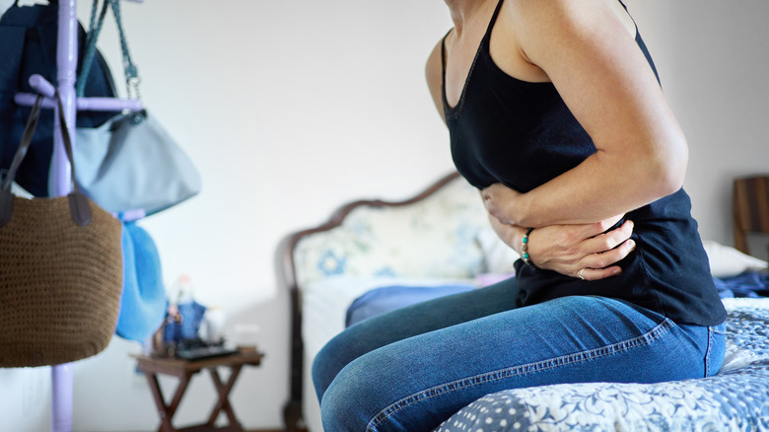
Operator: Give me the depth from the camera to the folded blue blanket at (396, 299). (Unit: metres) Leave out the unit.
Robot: 1.90
